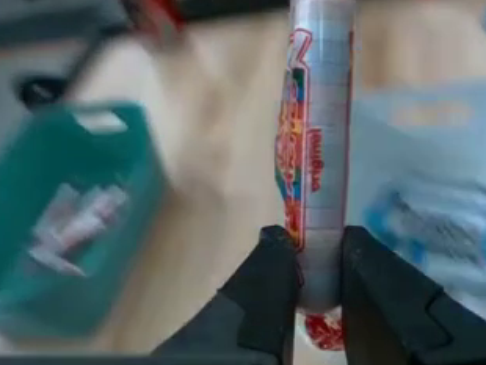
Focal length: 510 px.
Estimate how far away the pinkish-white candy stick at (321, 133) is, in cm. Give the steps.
True size ≈ 1.5 cm
Edges: (278, 129), (348, 136)
Size in the image = sqrt((348 - 278)^2 + (136 - 129)^2) = 70 px
Depth = focal length * true size / size in the image = 510 * 1.5 / 70 = 10.9 cm
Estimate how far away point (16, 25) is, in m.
3.608
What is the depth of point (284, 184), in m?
0.108
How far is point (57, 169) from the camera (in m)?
0.499
